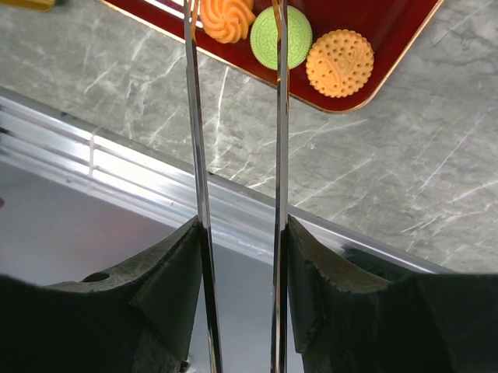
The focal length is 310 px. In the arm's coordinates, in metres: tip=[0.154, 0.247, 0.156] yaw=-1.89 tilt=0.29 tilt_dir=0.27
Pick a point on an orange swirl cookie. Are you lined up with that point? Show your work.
Orange swirl cookie: pixel (227, 19)
Where the gripper would land: (278, 107)
Gap right in the image ≈ -0.036 m
Gap up in the image ≈ 0.069 m
Image right, in the arm's axes = (cos(yaw), sin(yaw)) = (cos(-1.89), sin(-1.89)) = (-0.314, -0.949)
Image up, in the arm's axes = (-sin(yaw), cos(yaw)) = (0.949, -0.314)
Move = gap right × image right + gap up × image up = -0.036 × (-0.314, -0.949) + 0.069 × (0.949, -0.314) = (0.077, 0.012) m
Target = tip + move = (0.154, 0.247) + (0.077, 0.012) = (0.231, 0.259) m
Length of the move = √(0.077² + 0.012²) = 0.078 m
Lined up (within 0.02 m)? 0.078 ≥ 0.02, so no
